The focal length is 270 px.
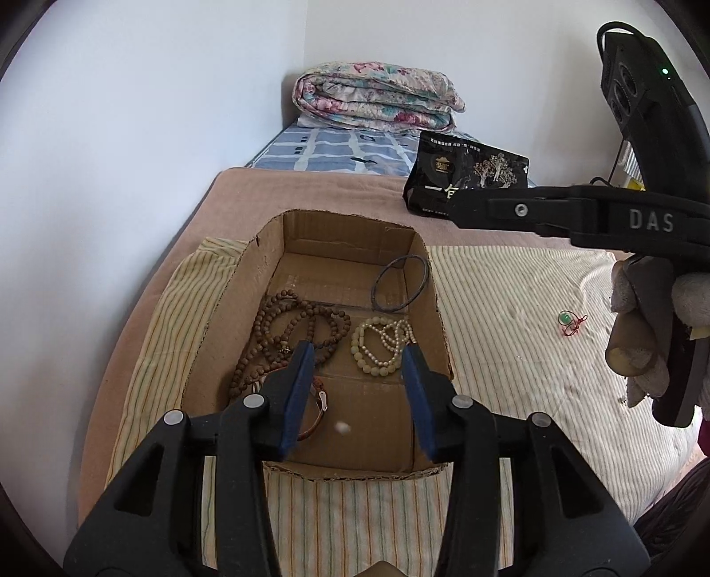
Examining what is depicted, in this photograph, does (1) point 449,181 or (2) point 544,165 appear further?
(2) point 544,165

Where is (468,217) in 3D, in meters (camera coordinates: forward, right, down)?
(0.117, 0.052, -0.029)

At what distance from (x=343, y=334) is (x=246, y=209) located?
12.05 inches

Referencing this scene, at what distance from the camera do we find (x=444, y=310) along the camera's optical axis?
1.001 ft

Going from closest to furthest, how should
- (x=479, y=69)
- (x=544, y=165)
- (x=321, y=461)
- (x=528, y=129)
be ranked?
1. (x=321, y=461)
2. (x=479, y=69)
3. (x=528, y=129)
4. (x=544, y=165)

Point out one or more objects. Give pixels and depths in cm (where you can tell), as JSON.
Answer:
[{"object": "small green-and-red charm", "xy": [570, 322], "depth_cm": 30.0}, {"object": "folded floral quilt", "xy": [377, 96], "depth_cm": 95.8}, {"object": "black snack bag", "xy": [466, 178], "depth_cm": 43.6}, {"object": "dark bangle", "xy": [402, 284]}, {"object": "open cardboard box", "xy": [249, 284], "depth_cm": 24.9}]

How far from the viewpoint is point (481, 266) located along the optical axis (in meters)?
0.37

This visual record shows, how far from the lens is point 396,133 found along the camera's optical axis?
3.453 ft

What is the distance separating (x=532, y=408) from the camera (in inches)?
8.34

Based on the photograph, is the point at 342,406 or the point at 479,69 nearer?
the point at 342,406

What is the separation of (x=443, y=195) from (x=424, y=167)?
0.202ft

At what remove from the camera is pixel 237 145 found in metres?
0.58

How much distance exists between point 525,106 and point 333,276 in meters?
1.92

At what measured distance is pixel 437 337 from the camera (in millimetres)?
208

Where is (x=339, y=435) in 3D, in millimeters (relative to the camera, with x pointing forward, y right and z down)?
(189, -13, 122)

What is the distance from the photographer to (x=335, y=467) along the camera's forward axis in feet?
0.55

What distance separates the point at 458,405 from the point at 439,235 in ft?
1.26

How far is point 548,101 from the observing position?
1239 millimetres
